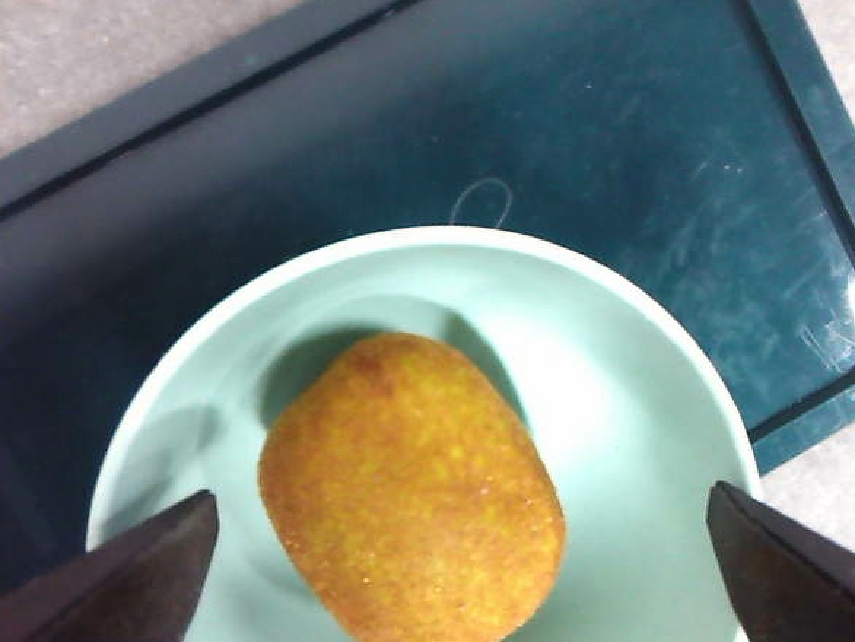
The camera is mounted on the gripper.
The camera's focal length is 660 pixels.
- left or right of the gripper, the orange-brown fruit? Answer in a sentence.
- The lateral correction needed for the orange-brown fruit is to the left.
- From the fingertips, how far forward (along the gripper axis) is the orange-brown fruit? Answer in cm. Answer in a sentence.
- The axial distance from the jaws to the orange-brown fruit is 0.9 centimetres.
